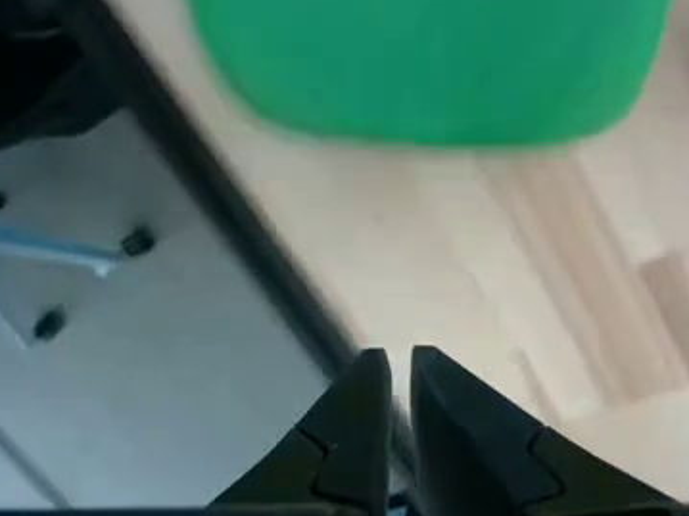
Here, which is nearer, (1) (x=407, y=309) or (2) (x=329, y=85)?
(2) (x=329, y=85)

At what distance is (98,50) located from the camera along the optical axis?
20.0 centimetres

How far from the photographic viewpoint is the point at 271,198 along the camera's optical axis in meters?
0.21

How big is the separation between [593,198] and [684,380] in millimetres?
69

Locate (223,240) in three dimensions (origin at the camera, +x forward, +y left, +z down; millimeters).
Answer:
(220, 42, -6)

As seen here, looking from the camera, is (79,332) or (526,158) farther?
(79,332)

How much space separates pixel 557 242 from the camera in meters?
0.19

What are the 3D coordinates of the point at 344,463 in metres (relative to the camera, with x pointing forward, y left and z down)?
(0.065, 0.000, 0.022)

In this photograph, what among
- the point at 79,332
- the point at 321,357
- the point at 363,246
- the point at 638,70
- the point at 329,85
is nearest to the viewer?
the point at 638,70

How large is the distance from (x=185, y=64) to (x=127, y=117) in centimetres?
3.1

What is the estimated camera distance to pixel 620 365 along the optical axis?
20.0cm

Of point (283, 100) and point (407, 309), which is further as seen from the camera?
point (407, 309)

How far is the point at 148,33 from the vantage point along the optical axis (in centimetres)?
19.3

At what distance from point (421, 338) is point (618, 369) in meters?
0.07

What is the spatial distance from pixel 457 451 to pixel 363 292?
139 mm

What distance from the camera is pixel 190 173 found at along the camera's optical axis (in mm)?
210

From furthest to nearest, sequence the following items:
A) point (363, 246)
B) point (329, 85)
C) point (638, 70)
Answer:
point (363, 246), point (329, 85), point (638, 70)

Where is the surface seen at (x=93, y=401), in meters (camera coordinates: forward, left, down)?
(1.220, 0.493, 0.282)

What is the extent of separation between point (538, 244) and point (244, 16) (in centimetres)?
10.9

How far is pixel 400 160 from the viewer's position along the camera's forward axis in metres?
0.19

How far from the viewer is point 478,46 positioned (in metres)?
0.17

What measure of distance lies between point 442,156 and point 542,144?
0.03 metres

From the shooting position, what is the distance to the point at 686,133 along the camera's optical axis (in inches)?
6.46
